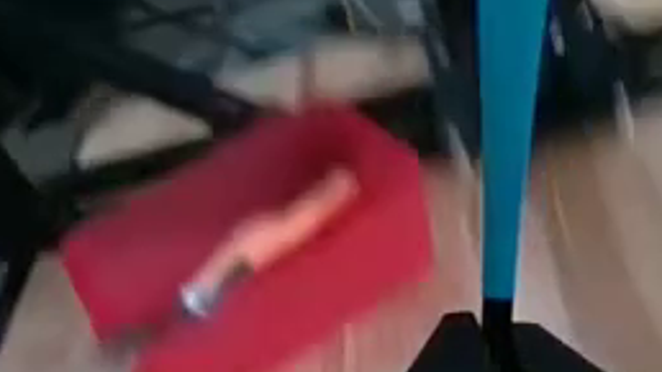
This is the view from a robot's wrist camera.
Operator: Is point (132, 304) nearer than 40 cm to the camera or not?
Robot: No.
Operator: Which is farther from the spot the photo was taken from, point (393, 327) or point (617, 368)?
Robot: It's point (393, 327).
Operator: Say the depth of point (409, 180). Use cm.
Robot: Depth: 44 cm.
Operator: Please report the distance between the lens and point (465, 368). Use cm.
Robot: Close to 9 cm.
